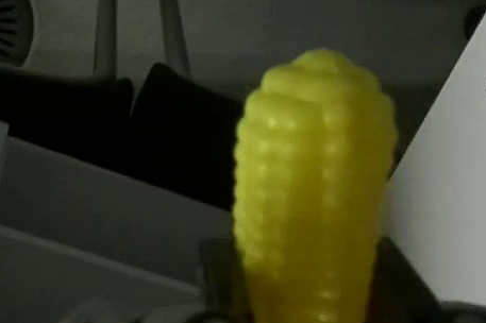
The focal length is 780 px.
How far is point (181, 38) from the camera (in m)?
0.77
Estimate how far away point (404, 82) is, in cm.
111.0
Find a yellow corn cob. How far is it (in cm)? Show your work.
Location: (320, 170)
Endpoints: (233, 236), (375, 255)
Apparent size = sqrt((375 - 233)**2 + (255 - 236)**2) = 143 px
Physical size ~ 2.8 cm
Depth = focal length * physical size / apparent size = 780 * 2.8 / 143 = 15.3 cm
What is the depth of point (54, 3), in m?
1.04
